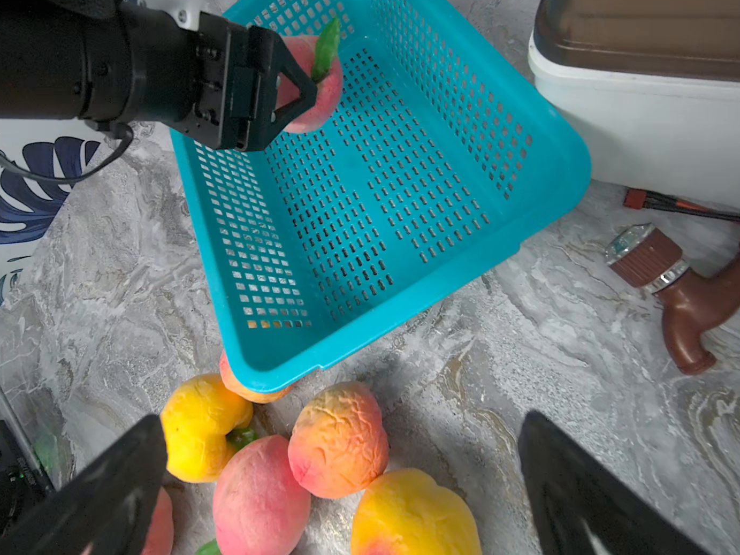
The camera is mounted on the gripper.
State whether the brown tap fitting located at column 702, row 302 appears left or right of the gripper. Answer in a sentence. For alignment with the brown tap fitting located at column 702, row 302, the direction of travel is right.
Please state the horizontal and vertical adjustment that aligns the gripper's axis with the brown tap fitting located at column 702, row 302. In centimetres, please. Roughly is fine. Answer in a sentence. The alignment correction needed for the brown tap fitting located at column 702, row 302 in gripper coordinates is 22cm to the right and 5cm down.
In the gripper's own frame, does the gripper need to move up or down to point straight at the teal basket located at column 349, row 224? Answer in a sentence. For pointing at the teal basket located at column 349, row 224, the required vertical shift in gripper coordinates is down.
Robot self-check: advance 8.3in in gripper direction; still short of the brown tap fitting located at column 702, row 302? no
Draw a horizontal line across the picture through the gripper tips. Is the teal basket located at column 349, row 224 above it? Yes.
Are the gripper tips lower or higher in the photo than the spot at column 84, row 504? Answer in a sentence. In the photo, the gripper tips appear higher than the spot at column 84, row 504.
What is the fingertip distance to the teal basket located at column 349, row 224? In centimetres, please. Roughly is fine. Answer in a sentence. From the fingertips, the distance to the teal basket located at column 349, row 224 comes to 27cm.
